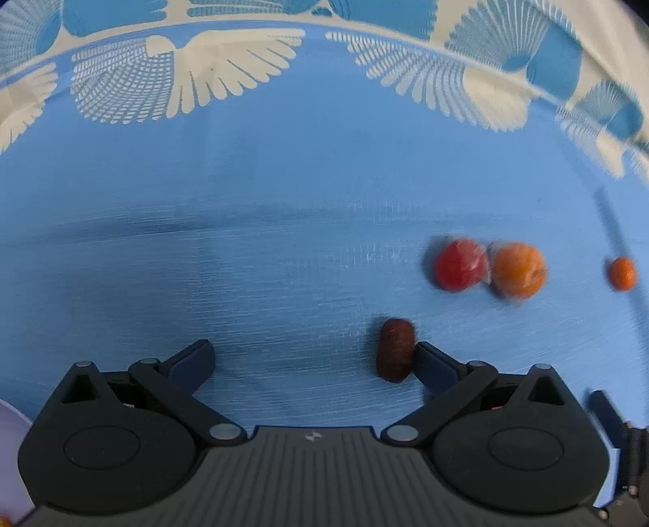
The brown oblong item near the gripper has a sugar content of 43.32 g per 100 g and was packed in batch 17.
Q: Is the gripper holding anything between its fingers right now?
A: No, it isn't.
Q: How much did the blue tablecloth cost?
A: The photo doesn't show what the tablecloth cost, so I can't tell.
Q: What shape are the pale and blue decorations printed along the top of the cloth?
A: They are shaped like fans or scallop shells.
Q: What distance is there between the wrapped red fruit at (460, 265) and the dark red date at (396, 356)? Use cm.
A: 6.4 centimeters
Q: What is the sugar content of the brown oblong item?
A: Its sugar content is 43.32 g per 100 g.
